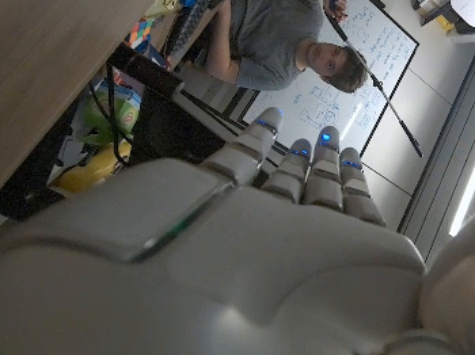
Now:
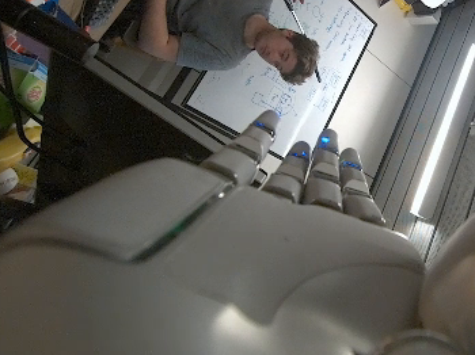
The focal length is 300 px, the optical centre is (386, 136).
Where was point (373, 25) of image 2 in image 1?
[416, 44]
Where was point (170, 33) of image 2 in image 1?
[232, 57]
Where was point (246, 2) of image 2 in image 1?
[298, 27]
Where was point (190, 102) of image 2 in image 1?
[245, 118]
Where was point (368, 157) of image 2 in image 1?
[405, 175]
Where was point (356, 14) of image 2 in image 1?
[399, 34]
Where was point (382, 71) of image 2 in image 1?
[423, 89]
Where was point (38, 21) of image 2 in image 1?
[141, 66]
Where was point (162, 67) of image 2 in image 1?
[221, 87]
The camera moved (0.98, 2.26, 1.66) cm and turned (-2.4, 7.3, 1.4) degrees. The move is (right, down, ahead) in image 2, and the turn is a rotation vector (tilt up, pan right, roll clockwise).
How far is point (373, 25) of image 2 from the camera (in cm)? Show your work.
Same point in image 1: (416, 44)
Lens distortion: small, but non-square pixels can throw off triangulation
Estimated depth ≈ 182.6 cm
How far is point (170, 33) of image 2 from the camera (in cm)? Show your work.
Same point in image 1: (232, 57)
Lens distortion: small, but non-square pixels can throw off triangulation
Estimated depth ≈ 111.1 cm
